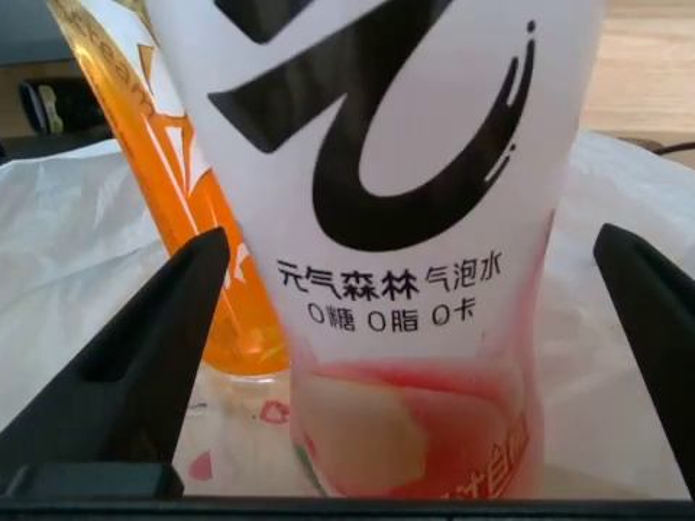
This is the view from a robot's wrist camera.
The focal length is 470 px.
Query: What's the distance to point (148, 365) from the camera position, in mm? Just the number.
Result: 79
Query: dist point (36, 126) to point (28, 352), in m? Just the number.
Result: 0.494
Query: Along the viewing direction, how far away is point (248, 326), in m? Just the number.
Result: 0.167
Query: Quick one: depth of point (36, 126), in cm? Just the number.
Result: 58.0
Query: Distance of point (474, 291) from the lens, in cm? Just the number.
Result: 6.6
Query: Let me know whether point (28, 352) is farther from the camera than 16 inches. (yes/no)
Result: No
